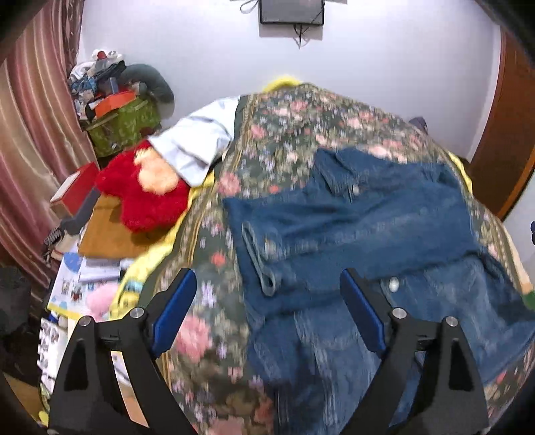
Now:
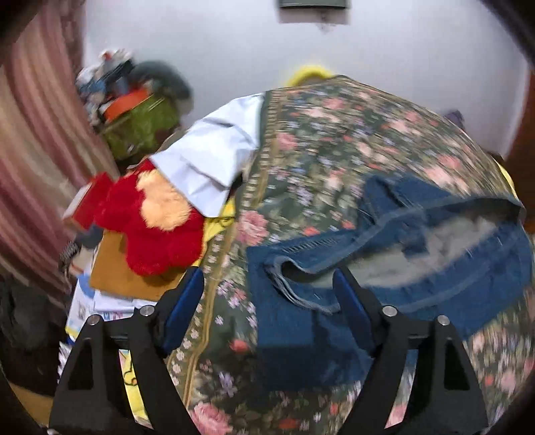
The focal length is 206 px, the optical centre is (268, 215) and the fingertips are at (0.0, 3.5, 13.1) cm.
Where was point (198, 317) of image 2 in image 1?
[184, 246]
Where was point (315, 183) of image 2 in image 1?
[279, 159]
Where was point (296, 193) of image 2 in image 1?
[264, 164]
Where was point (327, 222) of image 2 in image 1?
[287, 183]
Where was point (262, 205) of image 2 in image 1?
[237, 170]
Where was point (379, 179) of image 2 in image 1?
[328, 151]
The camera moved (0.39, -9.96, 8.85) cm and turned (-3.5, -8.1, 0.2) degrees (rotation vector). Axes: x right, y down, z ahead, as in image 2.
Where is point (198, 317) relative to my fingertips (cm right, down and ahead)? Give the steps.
In image 1: (184, 246)
Lens distortion: too large to triangulate
Depth: about 22.9 cm
Right of the camera: about -8.9 cm
Down from the camera: about 13.0 cm
From the fingertips = (right, down, depth) - fingertips = (-8.9, 13.0, 22.9) - (0.0, 3.5, 13.1) = (-8.9, 9.5, 9.8) cm
Between the fingers? no
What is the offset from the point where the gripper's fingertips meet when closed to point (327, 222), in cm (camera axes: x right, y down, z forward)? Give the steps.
In image 1: (287, 183)
Lens distortion: small
With the camera's turn undone = (287, 183) rotated by (3.5, 8.1, -0.2) degrees = (317, 169)
Shift in y = 169 - 222 = -53 px
Pixels from centre = 169 - 215 = -46 px
Depth = (focal length * move down - pixels from centre * move ahead) / shift = (206 * (-9.96) - (-46) * 8.85) / (-53) = (-2051.76 - (-407.1)) / (-53) = -1644.66 / (-53) = 31.0 cm
Right of the camera: about 9.2 cm
Down from the camera: about 1.0 cm
From the fingertips = (right, down, depth) - fingertips = (9.2, 1.0, 31.0) - (0.0, 3.5, 13.1) = (9.2, -2.5, 17.9) cm
Between the fingers? no
